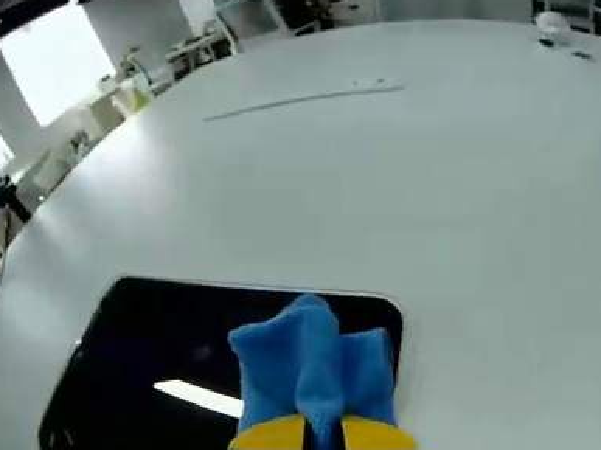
Can you tell how far the surface at (347, 36) is from the camera?
It's roughly 74.3 cm from the lens.
What is the depth value of the crumpled blue cleaning cloth? (Use "unknown" if it's out of view.)
11.0 cm.
